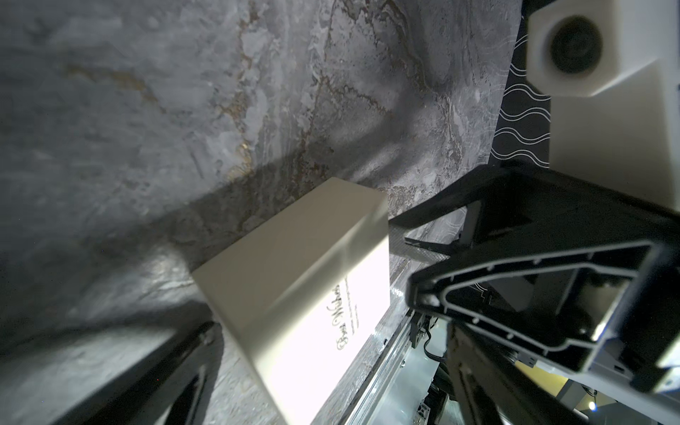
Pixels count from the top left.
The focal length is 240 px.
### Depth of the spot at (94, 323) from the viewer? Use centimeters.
approximately 6.9 cm

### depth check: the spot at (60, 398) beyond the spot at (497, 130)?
no

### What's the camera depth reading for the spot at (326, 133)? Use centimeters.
approximately 11.8 cm

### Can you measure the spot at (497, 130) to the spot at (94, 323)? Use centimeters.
approximately 65.4 cm

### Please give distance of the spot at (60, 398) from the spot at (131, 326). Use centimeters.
approximately 2.2 cm

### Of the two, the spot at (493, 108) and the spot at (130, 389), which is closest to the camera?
the spot at (130, 389)

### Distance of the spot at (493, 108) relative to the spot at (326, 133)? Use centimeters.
approximately 42.3 cm

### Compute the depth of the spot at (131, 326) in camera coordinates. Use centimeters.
approximately 7.6 cm

